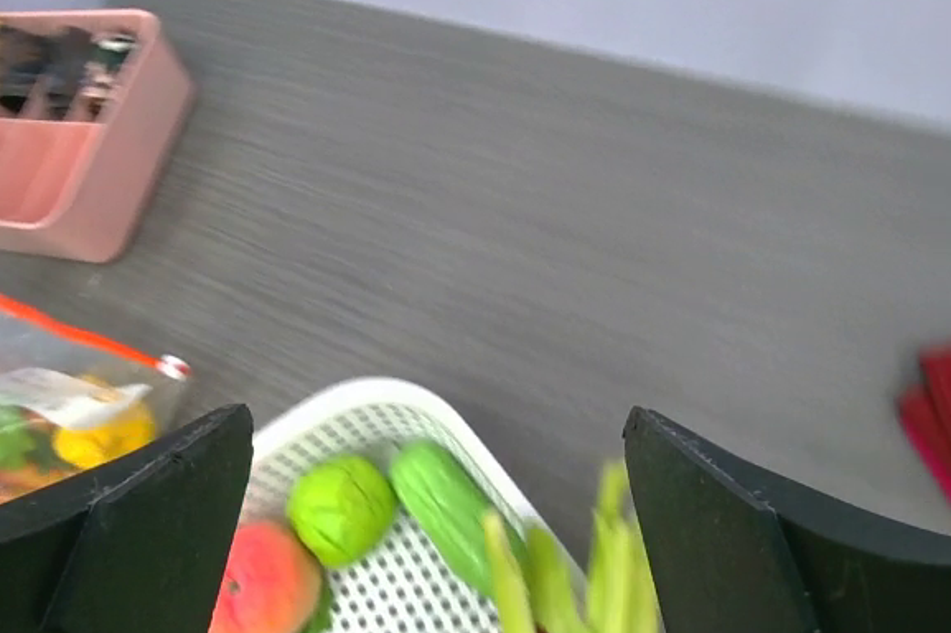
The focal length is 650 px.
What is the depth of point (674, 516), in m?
0.12
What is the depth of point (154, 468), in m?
0.10
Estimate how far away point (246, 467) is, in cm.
14.6
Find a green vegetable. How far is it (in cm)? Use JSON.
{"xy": [435, 488], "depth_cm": 39.7}
